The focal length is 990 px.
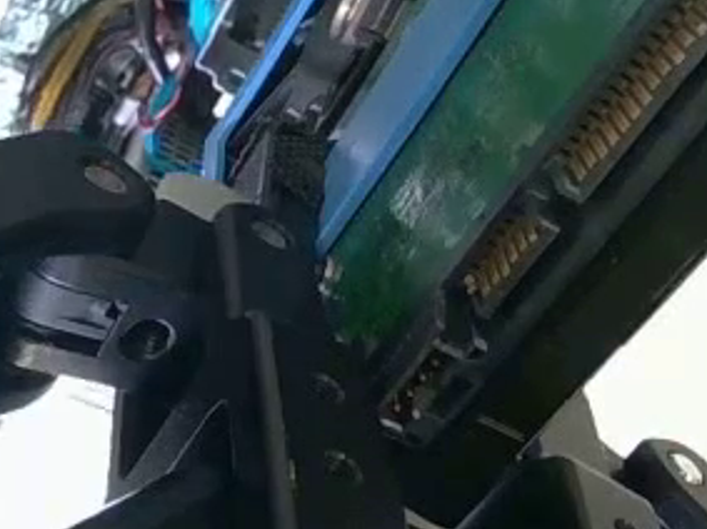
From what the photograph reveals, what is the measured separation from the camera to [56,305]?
100 millimetres

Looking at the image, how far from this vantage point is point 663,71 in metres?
0.09

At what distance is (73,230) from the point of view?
9.6 cm

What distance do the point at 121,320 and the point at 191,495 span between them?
0.092 ft

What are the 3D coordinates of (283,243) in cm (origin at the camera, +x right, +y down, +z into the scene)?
(-0.8, -0.2, 11.3)

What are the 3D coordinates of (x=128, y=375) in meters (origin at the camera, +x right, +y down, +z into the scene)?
(-0.024, 0.012, 0.106)

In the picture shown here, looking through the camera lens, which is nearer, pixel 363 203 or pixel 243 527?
pixel 243 527

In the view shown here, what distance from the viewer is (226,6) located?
0.789 ft

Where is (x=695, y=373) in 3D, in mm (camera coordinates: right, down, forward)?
(171, 54, 500)

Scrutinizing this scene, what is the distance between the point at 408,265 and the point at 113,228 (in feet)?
0.11

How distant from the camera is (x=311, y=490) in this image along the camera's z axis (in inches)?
3.04

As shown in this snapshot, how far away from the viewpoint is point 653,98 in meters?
0.09

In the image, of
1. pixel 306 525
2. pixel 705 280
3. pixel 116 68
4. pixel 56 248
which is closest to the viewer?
pixel 306 525

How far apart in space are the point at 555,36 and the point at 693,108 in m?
0.02

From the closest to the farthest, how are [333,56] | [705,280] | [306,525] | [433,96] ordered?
[306,525]
[433,96]
[333,56]
[705,280]

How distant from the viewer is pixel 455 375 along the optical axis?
0.349 ft

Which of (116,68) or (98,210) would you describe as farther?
(116,68)

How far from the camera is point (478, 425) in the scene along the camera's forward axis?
4.29 inches

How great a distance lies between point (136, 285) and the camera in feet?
0.33

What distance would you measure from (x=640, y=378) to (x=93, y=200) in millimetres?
439

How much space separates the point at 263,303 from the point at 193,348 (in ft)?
0.04

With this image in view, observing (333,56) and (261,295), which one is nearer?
(261,295)

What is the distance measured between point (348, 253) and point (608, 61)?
1.77 inches
